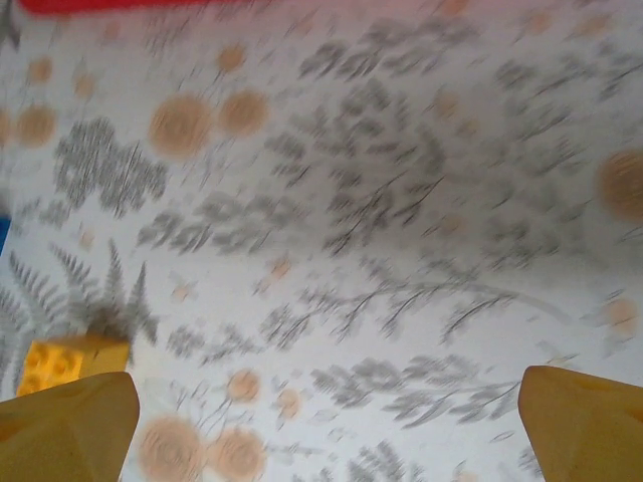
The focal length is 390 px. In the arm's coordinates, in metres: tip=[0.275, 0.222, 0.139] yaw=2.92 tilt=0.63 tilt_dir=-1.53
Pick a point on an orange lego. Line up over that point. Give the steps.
Orange lego: pixel (51, 370)
Spot straight below the gripper: (369, 342)
Error right in the image ≈ -0.156 m
Error up in the image ≈ -0.011 m
Image right, in the arm's axes = (cos(yaw), sin(yaw)) = (cos(2.92), sin(2.92)) = (-0.976, 0.220)
Image up, in the arm's axes = (-sin(yaw), cos(yaw)) = (-0.220, -0.976)
Move = error right × image right + error up × image up = -0.156 × (-0.976, 0.220) + (-0.011) × (-0.220, -0.976) = (0.155, -0.024) m
New position = tip + move = (0.275, 0.222) + (0.155, -0.024) = (0.430, 0.198) m
Length of the move = √(0.155² + (-0.024)²) = 0.157 m
Lined up before moving (within 0.02 m)? 0.157 ≥ 0.02, so no
